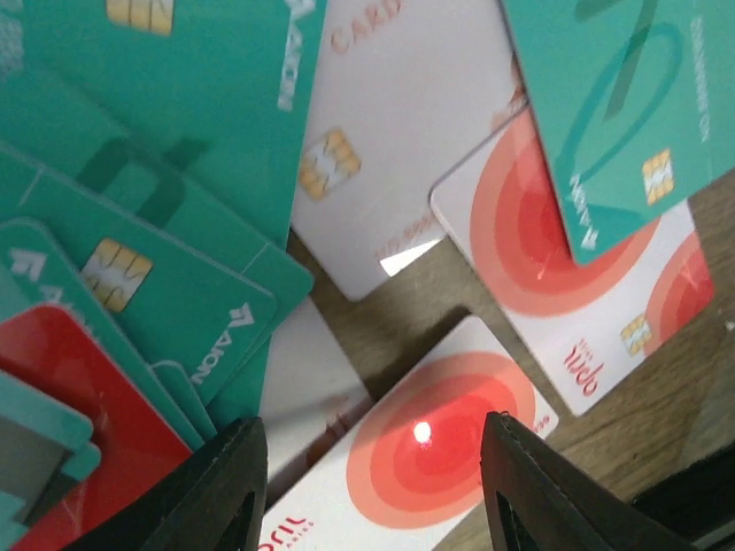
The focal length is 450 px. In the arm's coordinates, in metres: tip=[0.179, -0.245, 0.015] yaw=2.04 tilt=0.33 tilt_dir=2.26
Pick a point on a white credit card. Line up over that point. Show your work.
White credit card: pixel (315, 395)
Spot straight below the gripper: (360, 414)
Gap right in the image ~ -0.011 m
Gap up in the image ~ 0.008 m
Image right, in the arm's axes = (cos(yaw), sin(yaw)) = (cos(2.04), sin(2.04)) = (-0.452, 0.892)
Image up, in the arm's axes = (-sin(yaw), cos(yaw)) = (-0.892, -0.452)
Move = gap right * image right + gap up * image up = -0.011 * (-0.452, 0.892) + 0.008 * (-0.892, -0.452) = (-0.002, -0.013) m
Goal = tip + move = (0.179, -0.245) + (-0.002, -0.013) = (0.177, -0.258) m
Length of the move = sqrt((-0.002)**2 + (-0.013)**2) = 0.013 m
Already lined up (within 0.02 m)? 0.013 < 0.02, so yes
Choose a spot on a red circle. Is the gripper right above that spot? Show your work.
Red circle: pixel (524, 263)
Spot straight below the gripper: (360, 414)
Gap right in the image ~ 0.039 m
Gap up in the image ~ 0.033 m
Image right, in the arm's axes = (cos(yaw), sin(yaw)) = (cos(2.04), sin(2.04)) = (-0.452, 0.892)
Image up, in the arm's axes = (-sin(yaw), cos(yaw)) = (-0.892, -0.452)
Move = gap right * image right + gap up * image up = 0.039 * (-0.452, 0.892) + 0.033 * (-0.892, -0.452) = (-0.047, 0.020) m
Goal = tip + move = (0.179, -0.245) + (-0.047, 0.020) = (0.132, -0.225) m
Length of the move = sqrt((-0.047)**2 + 0.020**2) = 0.051 m
Lined up (within 0.02 m)? 0.051 >= 0.02, so no
